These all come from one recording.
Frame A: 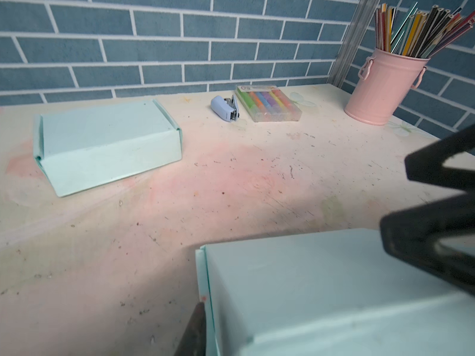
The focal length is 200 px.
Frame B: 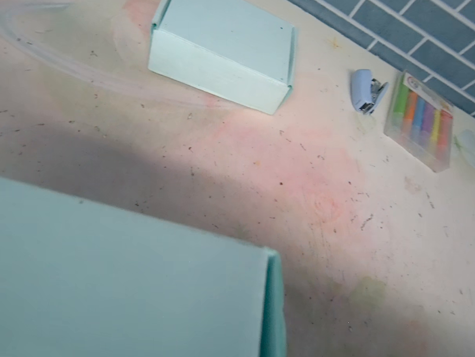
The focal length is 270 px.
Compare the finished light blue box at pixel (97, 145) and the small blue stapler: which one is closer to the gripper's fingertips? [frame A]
finished light blue box
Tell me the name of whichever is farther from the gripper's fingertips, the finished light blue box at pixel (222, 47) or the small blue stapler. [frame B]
small blue stapler
